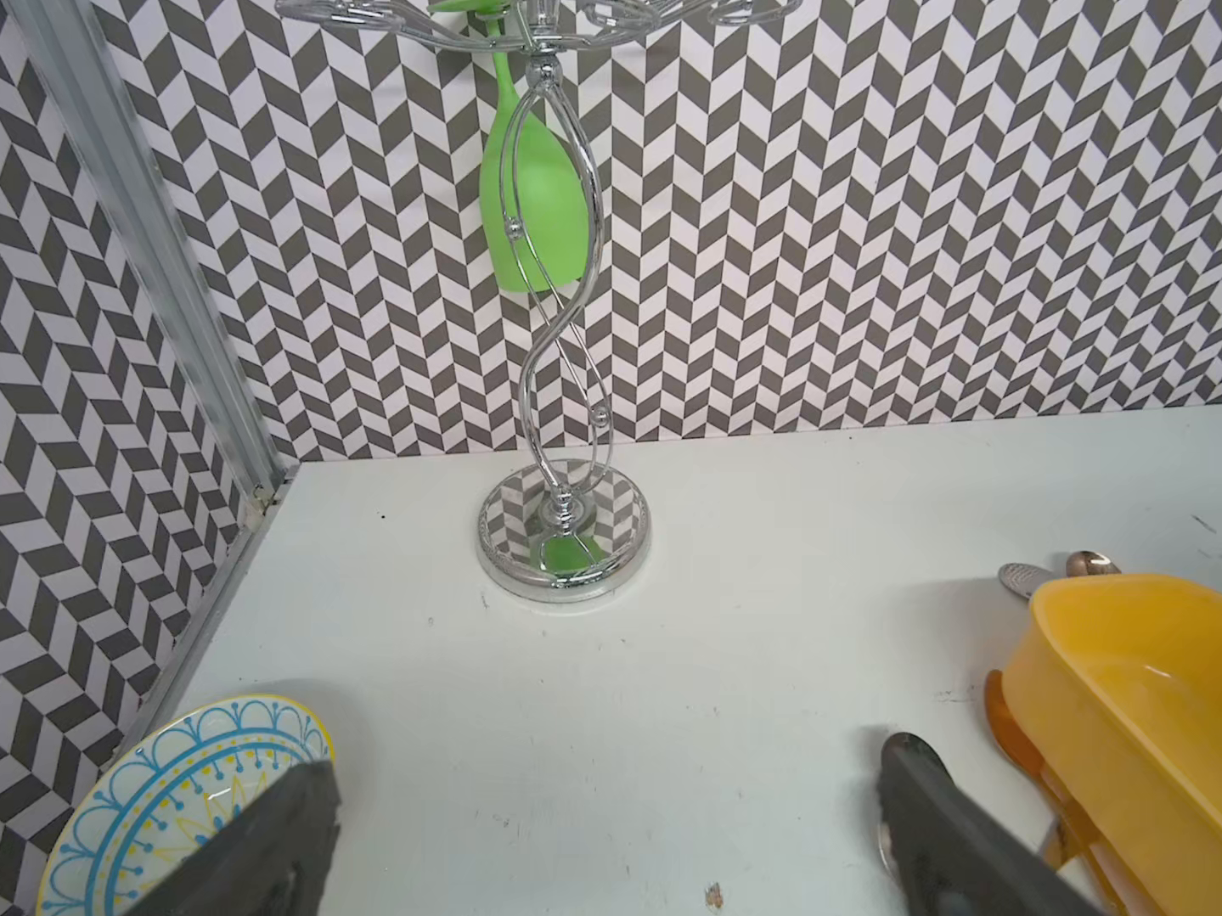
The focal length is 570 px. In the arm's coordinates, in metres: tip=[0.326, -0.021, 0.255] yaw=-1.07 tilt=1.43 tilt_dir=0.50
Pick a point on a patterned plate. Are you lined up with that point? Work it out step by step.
Patterned plate: at (175, 805)
Where the gripper would land if lowered vertically: below the picture
Offset right in the picture ≈ -0.219 m
Offset up in the picture ≈ 0.097 m
Picture right, in the arm's axes = (cos(yaw), sin(yaw)) = (cos(-1.07), sin(-1.07)) = (0.480, -0.877)
Picture up, in the arm's axes = (-sin(yaw), cos(yaw)) = (0.877, 0.480)
Move = offset right × picture right + offset up × picture up = -0.219 × (0.480, -0.877) + 0.097 × (0.877, 0.480) = (-0.020, 0.239) m
Goal = tip + move = (0.326, -0.021) + (-0.020, 0.239) = (0.306, 0.218) m
Length of the move = √((-0.020)² + 0.239²) = 0.240 m
Lined up (within 0.02 m)? 0.240 ≥ 0.02, so no
